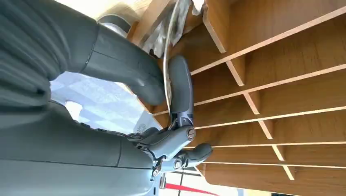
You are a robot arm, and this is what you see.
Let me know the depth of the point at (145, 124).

1.43 meters

